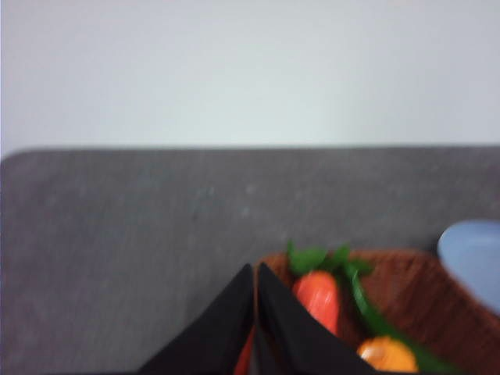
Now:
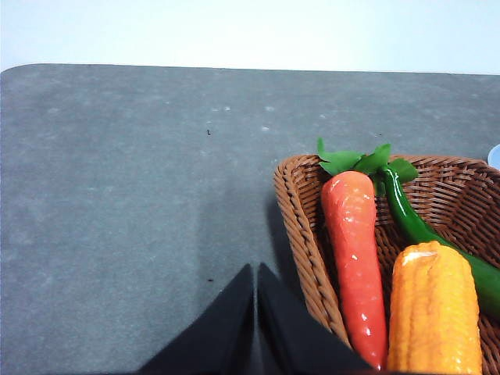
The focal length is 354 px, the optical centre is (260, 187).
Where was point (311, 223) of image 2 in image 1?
hidden
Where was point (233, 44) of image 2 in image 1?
[217, 127]
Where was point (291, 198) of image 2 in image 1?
hidden
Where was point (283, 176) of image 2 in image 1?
hidden
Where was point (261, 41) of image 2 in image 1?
[242, 124]
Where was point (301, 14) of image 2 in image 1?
[276, 101]
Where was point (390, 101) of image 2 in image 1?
[358, 177]
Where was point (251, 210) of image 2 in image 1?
hidden
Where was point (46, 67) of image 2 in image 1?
[44, 151]
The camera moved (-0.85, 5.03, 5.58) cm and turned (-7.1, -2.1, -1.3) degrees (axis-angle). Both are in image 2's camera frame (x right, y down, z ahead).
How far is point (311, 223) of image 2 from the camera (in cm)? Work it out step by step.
In image 1: hidden, so can't triangulate
Depth by eye ≈ 30.2 cm
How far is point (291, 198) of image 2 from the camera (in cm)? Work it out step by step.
In image 1: hidden, so can't triangulate
Depth by eye ≈ 24.8 cm
